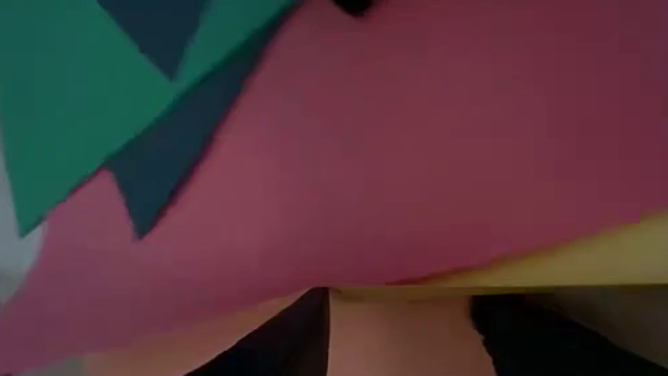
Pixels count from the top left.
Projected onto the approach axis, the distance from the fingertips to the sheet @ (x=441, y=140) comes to 1.7 cm.
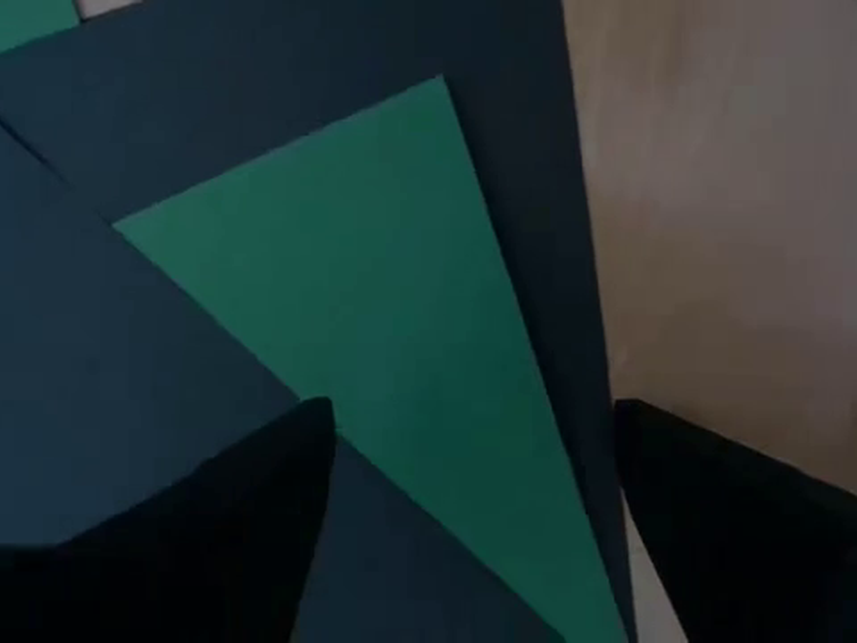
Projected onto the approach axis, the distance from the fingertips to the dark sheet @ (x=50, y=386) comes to 3.3 cm.
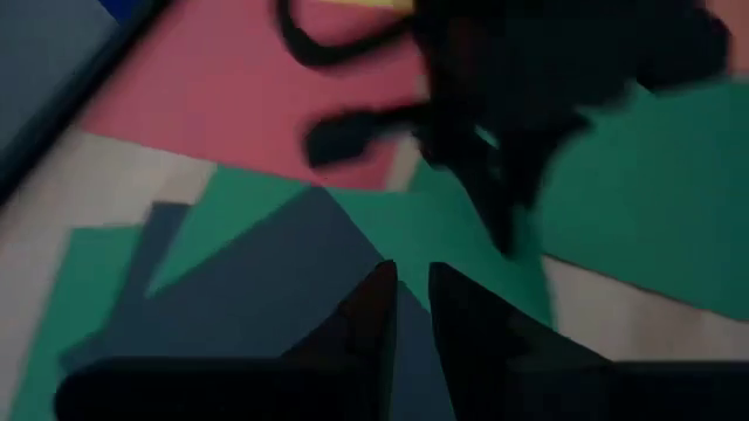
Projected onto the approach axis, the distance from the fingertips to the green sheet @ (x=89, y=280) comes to 16.8 cm.
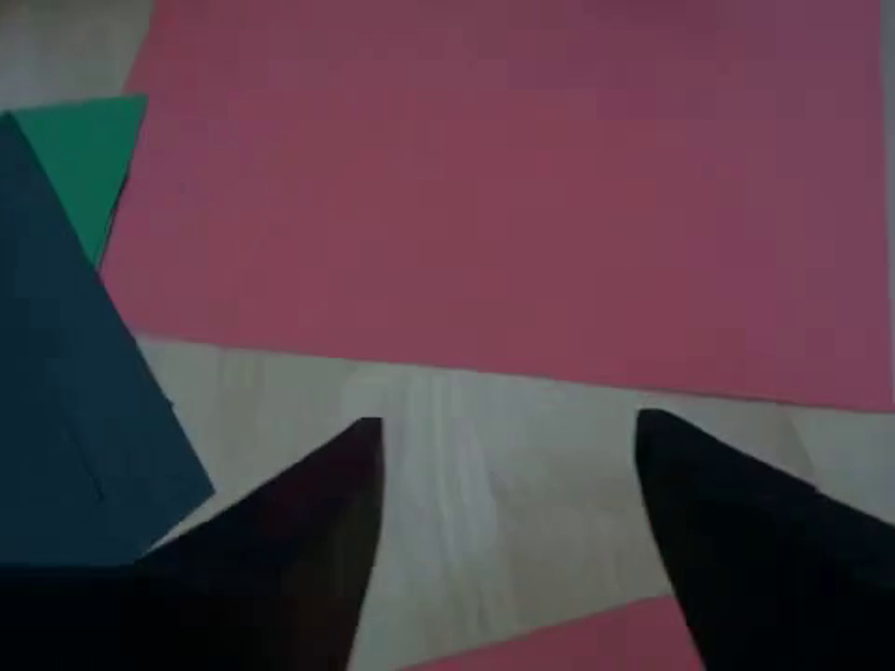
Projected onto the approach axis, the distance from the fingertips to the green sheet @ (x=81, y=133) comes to 19.7 cm.
